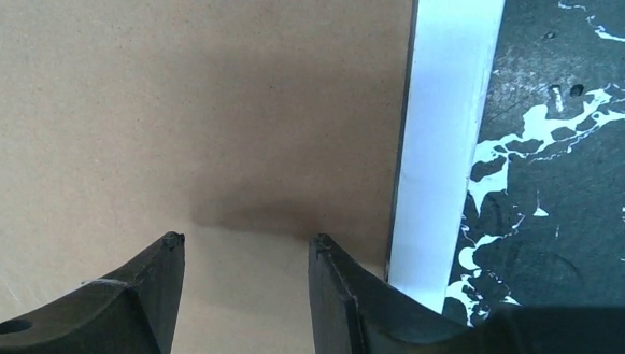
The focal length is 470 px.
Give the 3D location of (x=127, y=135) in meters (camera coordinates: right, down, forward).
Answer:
(-0.061, -0.014, 0.148)

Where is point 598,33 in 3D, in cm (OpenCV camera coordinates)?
(7.2, -3.6, 12.6)

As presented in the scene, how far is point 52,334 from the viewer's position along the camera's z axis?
6.2cm

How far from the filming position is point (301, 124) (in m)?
0.135

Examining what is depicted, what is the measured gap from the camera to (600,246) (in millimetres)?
155

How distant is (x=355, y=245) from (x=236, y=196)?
42 mm

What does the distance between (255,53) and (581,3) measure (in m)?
0.083

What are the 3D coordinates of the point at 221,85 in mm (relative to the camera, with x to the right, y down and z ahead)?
(-27, -26, 134)

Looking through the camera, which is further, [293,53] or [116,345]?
[293,53]

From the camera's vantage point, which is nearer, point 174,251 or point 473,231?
point 174,251

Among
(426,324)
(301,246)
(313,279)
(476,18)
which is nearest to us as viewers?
(426,324)

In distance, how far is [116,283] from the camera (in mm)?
93

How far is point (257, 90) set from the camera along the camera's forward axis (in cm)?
13.3

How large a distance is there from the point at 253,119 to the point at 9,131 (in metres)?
0.094

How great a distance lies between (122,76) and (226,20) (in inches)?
1.55

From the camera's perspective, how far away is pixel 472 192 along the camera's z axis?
0.155 meters

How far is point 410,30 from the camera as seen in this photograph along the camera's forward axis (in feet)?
0.384

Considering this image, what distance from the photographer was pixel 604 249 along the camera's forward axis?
0.510ft

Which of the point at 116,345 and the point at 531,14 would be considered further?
the point at 531,14

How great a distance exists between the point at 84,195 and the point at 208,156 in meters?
0.056

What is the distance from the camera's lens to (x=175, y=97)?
0.138 meters

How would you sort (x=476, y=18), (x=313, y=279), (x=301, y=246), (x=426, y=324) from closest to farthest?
(x=426, y=324), (x=476, y=18), (x=313, y=279), (x=301, y=246)

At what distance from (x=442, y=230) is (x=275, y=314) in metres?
0.071
